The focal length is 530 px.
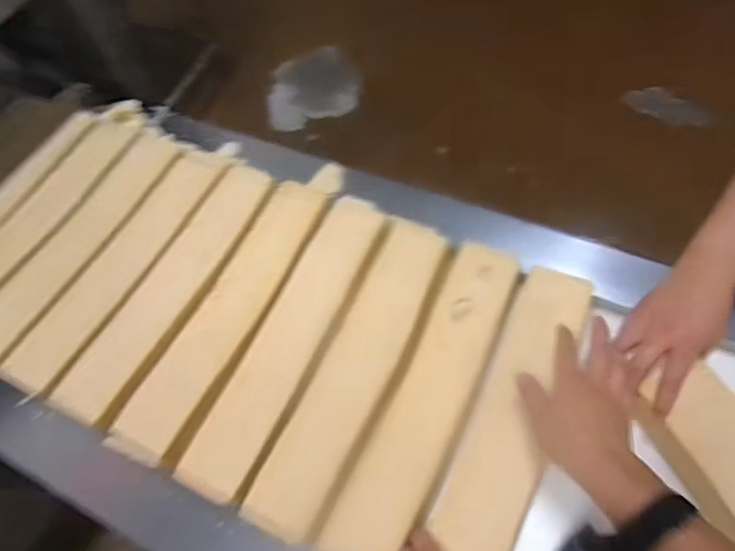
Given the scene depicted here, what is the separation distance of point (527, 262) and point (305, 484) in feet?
1.267

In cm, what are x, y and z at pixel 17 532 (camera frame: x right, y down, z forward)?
(-77.3, 57.7, 128.0)

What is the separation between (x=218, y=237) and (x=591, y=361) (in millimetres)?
509

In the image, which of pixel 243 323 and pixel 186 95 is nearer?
pixel 243 323

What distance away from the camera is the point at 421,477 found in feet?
1.768

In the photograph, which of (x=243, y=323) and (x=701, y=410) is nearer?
(x=701, y=410)

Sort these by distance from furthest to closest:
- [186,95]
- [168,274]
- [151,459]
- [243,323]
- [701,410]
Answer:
[186,95] → [168,274] → [243,323] → [151,459] → [701,410]

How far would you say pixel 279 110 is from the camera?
2128mm

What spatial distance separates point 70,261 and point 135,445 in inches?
11.33

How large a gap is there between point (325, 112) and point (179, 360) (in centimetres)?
173.8

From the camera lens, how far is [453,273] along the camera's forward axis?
2.006 feet

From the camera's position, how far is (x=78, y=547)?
1442 mm

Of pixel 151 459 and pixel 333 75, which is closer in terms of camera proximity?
pixel 151 459

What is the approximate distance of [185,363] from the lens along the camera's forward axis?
2.061 ft

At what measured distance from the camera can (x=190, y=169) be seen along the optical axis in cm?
80.5

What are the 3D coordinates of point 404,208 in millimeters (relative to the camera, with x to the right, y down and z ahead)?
(56, -94, 744)

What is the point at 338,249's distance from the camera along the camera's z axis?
0.656 m

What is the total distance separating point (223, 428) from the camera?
23.07 inches

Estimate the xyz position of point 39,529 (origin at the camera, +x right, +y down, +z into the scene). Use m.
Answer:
(-0.758, 0.598, 1.336)

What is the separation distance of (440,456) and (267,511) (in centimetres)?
18.0

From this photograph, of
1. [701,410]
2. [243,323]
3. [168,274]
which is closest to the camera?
[701,410]

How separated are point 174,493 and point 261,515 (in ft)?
0.421

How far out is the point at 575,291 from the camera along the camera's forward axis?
0.552 metres
